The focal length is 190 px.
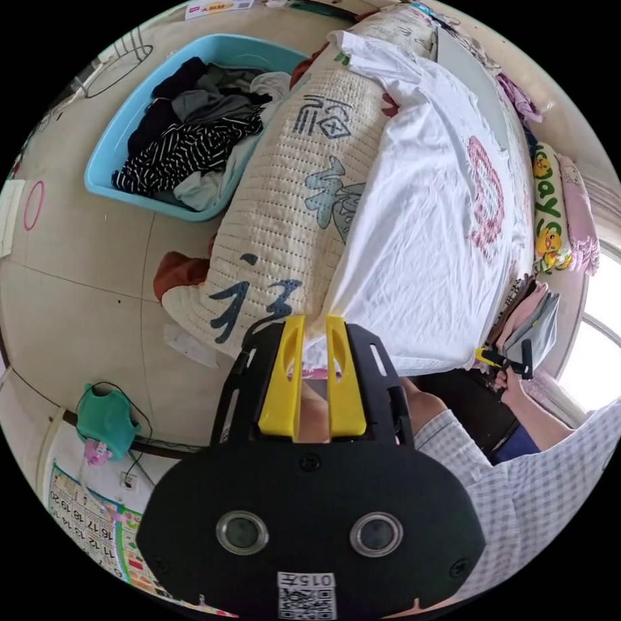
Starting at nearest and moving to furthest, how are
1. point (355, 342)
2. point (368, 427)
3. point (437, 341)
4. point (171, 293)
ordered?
point (368, 427), point (355, 342), point (171, 293), point (437, 341)

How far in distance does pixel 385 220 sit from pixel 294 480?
0.238 m

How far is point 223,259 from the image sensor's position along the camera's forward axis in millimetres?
198

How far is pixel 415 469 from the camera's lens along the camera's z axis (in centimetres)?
4.0

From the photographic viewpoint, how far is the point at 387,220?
0.197 metres

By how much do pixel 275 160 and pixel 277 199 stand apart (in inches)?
2.05

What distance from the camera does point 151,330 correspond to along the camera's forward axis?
0.606 m

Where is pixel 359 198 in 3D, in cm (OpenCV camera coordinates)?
(5.6, -12.9, 19.2)

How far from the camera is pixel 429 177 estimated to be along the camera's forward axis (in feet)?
0.672

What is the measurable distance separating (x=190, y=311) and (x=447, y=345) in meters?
0.501

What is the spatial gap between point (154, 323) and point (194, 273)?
537mm

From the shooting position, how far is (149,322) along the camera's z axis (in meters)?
0.596

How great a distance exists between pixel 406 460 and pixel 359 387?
0.036m

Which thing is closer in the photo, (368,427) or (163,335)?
(368,427)

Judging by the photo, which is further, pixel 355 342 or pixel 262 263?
pixel 262 263

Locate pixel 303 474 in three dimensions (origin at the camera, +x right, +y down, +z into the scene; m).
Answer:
(-0.002, 0.046, 0.041)

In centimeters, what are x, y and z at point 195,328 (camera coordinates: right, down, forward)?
(-14.9, 2.3, 21.7)

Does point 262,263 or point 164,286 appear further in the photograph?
point 164,286

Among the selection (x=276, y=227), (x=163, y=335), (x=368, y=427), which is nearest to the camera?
(x=368, y=427)

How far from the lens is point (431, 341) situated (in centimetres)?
32.6

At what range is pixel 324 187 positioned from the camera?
0.178 meters

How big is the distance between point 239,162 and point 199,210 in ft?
0.536

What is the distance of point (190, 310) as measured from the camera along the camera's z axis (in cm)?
22.1
